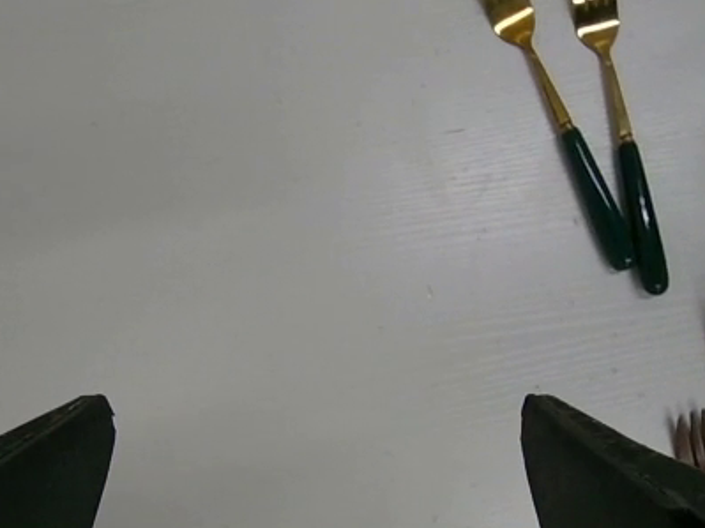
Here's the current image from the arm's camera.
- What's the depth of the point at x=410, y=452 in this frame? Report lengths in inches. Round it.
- 15 inches.
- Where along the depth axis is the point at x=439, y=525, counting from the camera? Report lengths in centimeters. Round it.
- 37 centimeters.
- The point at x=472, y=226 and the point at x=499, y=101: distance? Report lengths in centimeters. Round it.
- 7 centimeters.
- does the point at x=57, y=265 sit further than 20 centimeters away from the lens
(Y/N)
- Y.
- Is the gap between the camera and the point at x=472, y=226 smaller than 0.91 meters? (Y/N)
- Y.
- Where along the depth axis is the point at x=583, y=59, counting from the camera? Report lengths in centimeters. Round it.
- 39 centimeters.
